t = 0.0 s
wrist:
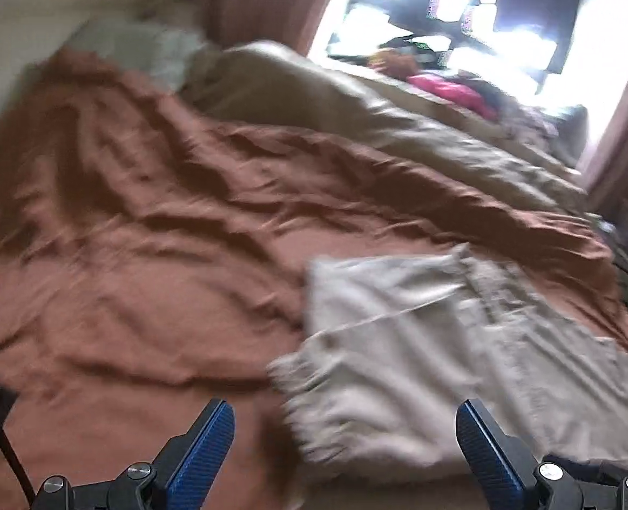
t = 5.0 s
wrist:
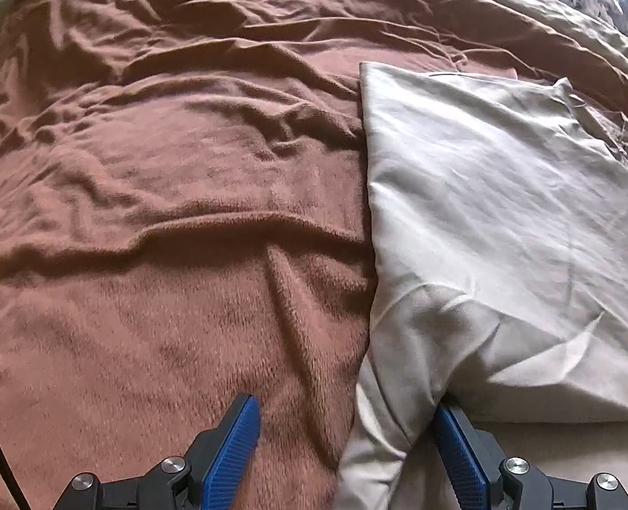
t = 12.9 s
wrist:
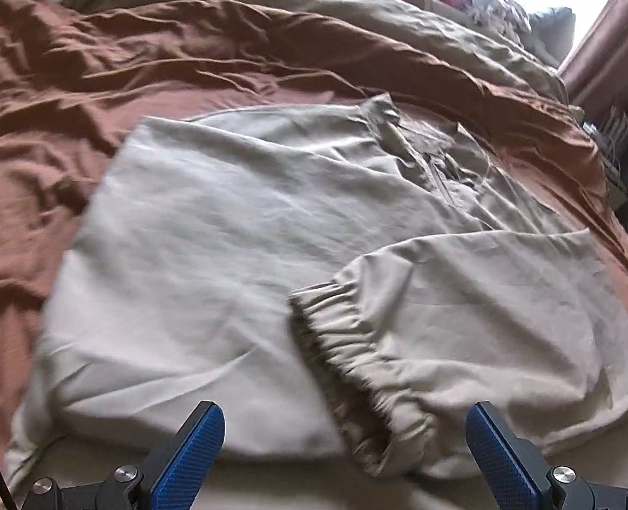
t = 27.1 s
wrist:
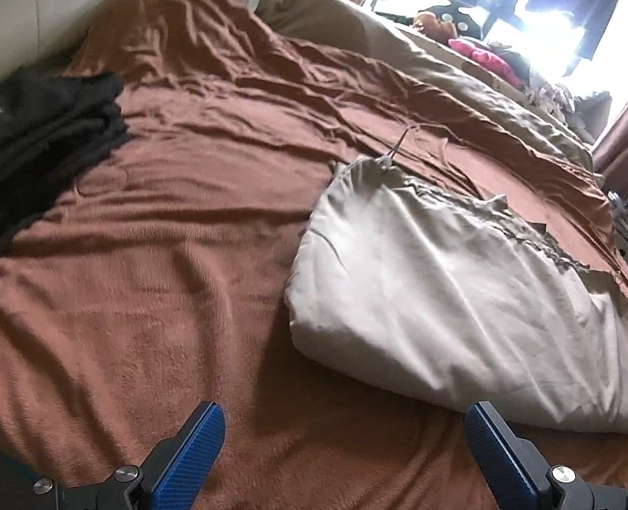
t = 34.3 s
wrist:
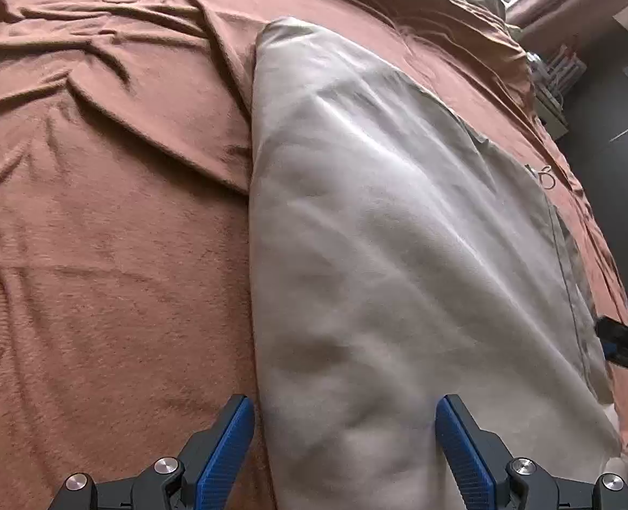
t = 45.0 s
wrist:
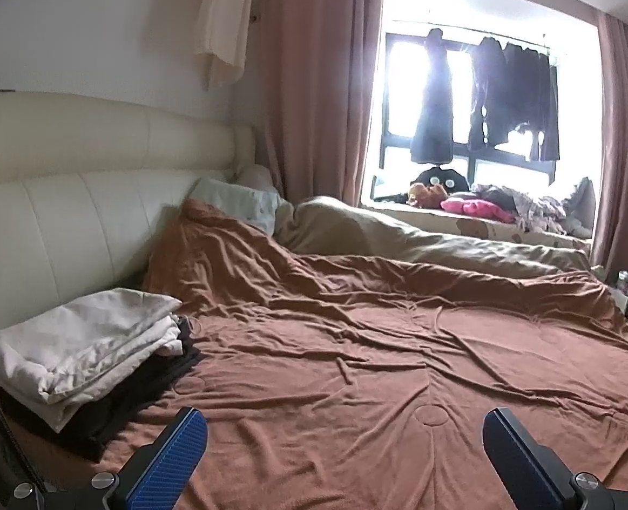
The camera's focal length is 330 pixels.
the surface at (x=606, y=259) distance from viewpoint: 1404mm
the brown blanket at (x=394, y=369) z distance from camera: 572mm
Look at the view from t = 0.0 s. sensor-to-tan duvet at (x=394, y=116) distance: 961mm
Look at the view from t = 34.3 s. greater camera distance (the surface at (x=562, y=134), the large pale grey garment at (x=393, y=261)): the surface at (x=562, y=134)
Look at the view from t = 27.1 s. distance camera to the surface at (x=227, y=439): 160mm
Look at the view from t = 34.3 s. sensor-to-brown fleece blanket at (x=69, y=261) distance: 113mm
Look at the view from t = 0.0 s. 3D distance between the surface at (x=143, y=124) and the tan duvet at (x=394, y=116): 721mm
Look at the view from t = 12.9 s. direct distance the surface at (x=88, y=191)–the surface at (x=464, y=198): 368mm
